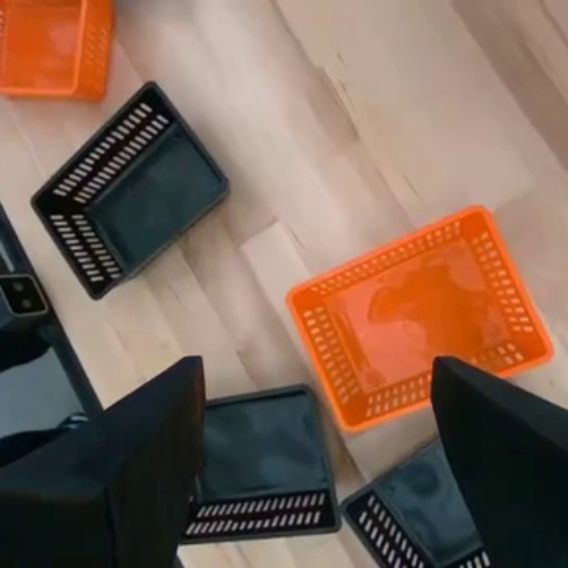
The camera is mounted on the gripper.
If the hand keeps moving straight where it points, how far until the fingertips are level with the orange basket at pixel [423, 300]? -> 0.282 metres
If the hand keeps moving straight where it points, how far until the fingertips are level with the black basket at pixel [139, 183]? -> 0.386 metres
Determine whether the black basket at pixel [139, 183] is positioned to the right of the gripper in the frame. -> nope
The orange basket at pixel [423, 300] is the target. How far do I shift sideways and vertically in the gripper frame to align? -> right by 0.105 metres, then down by 0.097 metres
